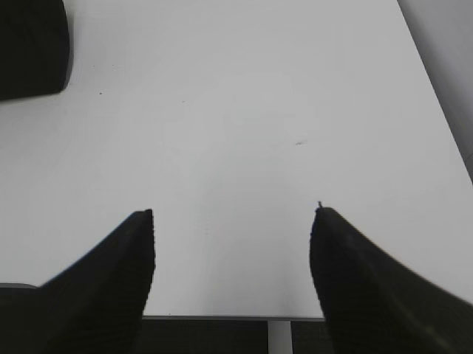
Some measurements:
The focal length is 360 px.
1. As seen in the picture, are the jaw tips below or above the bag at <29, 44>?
below
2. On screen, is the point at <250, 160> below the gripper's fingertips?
no
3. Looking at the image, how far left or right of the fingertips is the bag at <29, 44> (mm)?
204 millimetres left
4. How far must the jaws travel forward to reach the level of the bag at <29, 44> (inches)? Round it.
12 inches
